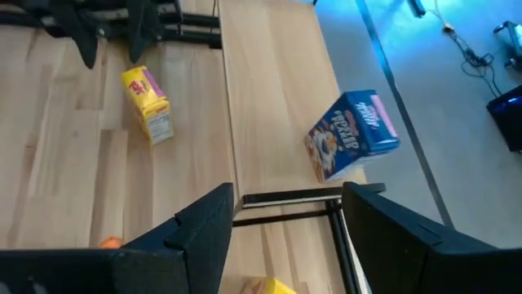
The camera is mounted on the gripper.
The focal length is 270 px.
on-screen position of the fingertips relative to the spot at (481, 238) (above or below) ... above
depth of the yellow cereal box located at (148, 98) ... 381 millimeters
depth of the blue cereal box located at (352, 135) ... 298 millimeters
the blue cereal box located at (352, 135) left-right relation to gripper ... right
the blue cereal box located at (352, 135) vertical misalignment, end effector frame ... down: 37 millimeters
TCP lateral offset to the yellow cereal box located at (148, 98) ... left: 182 millimeters
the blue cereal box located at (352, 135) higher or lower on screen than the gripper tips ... higher
